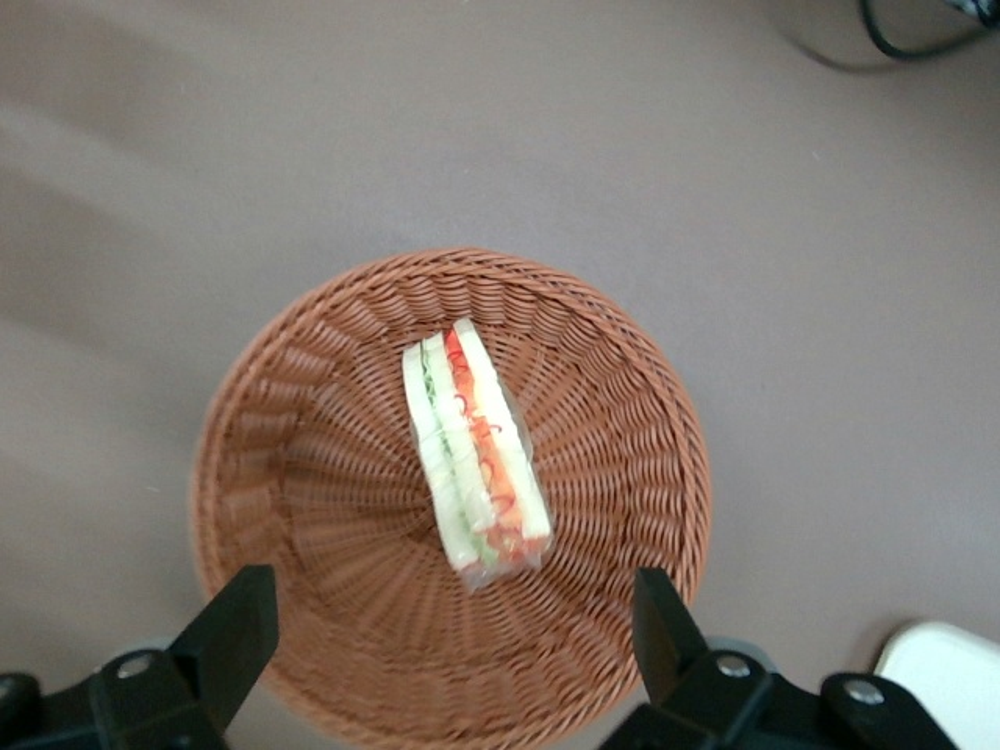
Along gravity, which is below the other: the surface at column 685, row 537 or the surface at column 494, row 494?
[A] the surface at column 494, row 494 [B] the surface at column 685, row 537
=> B
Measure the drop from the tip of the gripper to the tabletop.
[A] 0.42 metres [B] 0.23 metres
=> B
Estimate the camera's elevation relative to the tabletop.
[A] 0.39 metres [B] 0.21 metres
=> A
